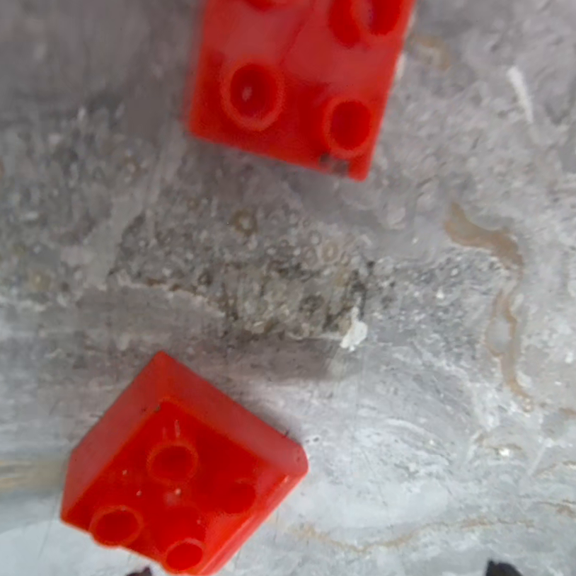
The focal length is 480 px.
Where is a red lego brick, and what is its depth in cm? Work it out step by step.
Location: (183, 471)
Endpoints: (95, 424), (253, 531)
Size in the image = sqrt((253 - 95)^2 + (531 - 424)^2) = 191 px
Real size ≈ 4.1 cm
Distance = focal length * real size / size in the image = 480 * 4.1 / 191 = 10.3 cm
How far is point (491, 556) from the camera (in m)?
0.18
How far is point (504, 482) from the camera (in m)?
0.16
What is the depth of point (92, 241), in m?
0.09
